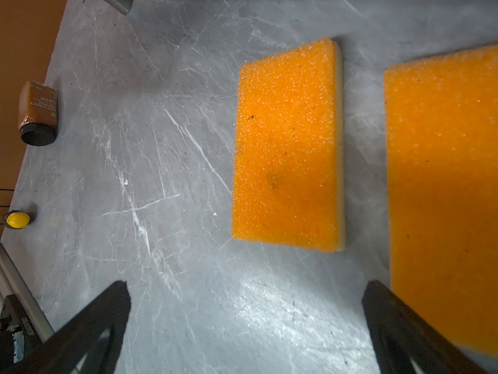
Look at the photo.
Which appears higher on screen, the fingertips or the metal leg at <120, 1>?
the metal leg at <120, 1>
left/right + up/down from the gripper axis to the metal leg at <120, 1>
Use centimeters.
17.5 cm to the left, 12.6 cm up
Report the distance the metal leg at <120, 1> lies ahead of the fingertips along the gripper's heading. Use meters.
0.321 m
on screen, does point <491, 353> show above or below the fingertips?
below
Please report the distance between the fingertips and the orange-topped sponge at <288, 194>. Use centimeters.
5.8 cm
